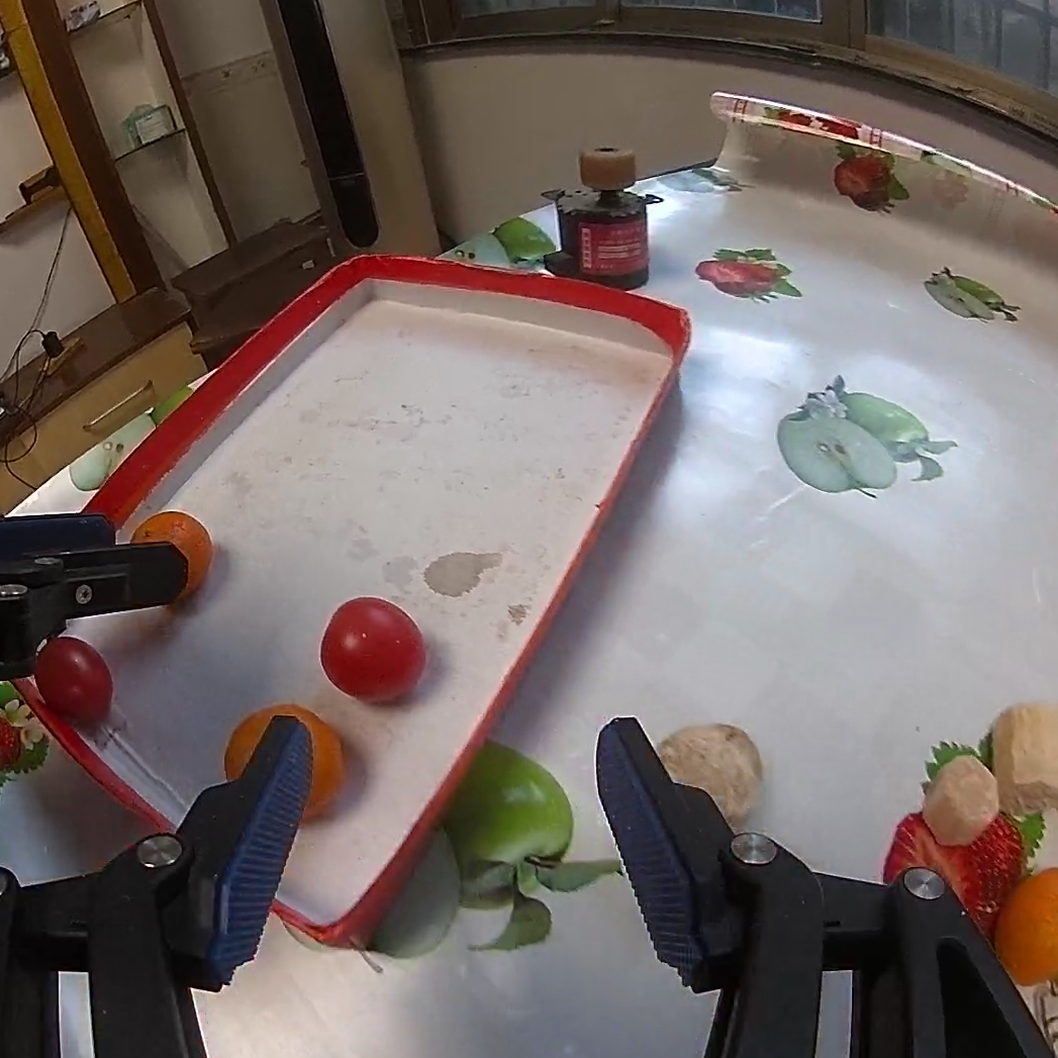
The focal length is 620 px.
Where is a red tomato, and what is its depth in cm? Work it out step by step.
Position in the image: (373, 652)
Edge pixels: (325, 628), (422, 673)
Size in the image = sqrt((422 - 325)^2 + (673 - 628)^2) = 107 px
Physical size: about 3.3 cm
Depth = focal length * physical size / size in the image = 620 * 3.3 / 107 = 19.1 cm
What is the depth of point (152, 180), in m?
1.507
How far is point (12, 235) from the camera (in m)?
1.344
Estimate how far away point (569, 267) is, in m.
0.350
